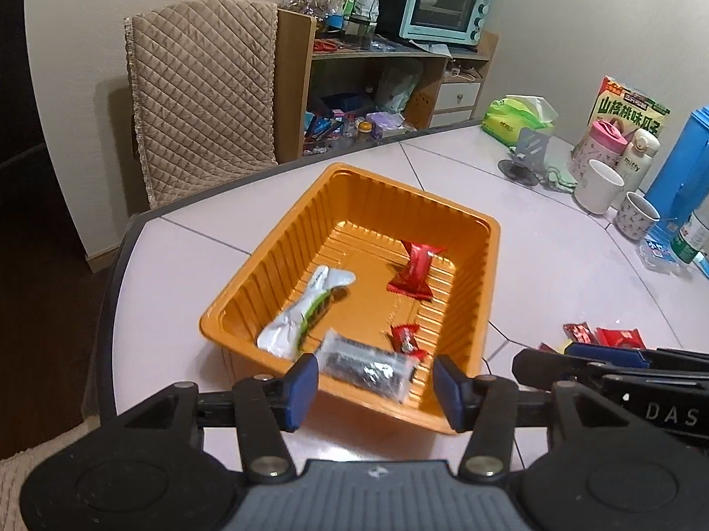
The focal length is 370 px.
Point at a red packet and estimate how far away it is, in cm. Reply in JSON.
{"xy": [416, 269], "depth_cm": 38.7}
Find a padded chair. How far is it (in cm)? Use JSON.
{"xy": [201, 95], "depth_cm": 84.7}
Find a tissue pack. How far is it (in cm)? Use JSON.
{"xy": [519, 117], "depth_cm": 71.1}
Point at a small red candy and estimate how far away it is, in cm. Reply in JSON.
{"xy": [406, 341], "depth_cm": 33.8}
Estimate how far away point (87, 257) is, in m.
1.112
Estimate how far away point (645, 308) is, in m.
0.478
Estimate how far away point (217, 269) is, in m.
0.377
